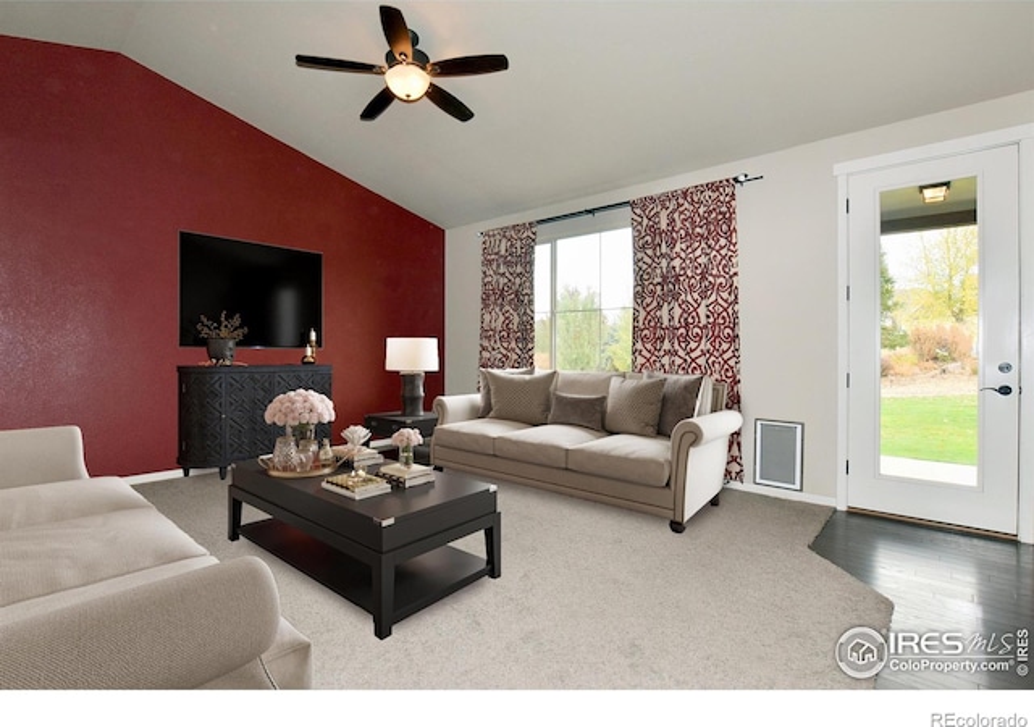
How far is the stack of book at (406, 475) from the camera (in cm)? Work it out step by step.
Endpoints: (377, 473), (435, 475)
Actual size ≈ 28.7 cm
Size in the image = sqrt((435 - 377)^2 + (475 - 473)^2) = 58 px
Focal length ≈ 510 px
Depth = focal length * actual size / size in the image = 510 * 28.7 / 58 = 252.4 cm
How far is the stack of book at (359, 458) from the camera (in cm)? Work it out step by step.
Endpoints: (334, 455), (384, 458)
Actual size ≈ 26.2 cm
Size in the image = sqrt((384 - 334)^2 + (458 - 455)^2) = 50 px
Depth = focal length * actual size / size in the image = 510 * 26.2 / 50 = 267.2 cm
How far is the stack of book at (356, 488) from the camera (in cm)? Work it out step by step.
Endpoints: (321, 487), (390, 485)
Actual size ≈ 31.9 cm
Size in the image = sqrt((390 - 321)^2 + (487 - 485)^2) = 69 px
Depth = focal length * actual size / size in the image = 510 * 31.9 / 69 = 235.8 cm
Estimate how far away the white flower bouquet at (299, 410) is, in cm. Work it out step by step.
Endpoints: (264, 412), (334, 406)
Actual size ≈ 36.4 cm
Size in the image = sqrt((334 - 264)^2 + (412 - 406)^2) = 70 px
Depth = focal length * actual size / size in the image = 510 * 36.4 / 70 = 265.2 cm
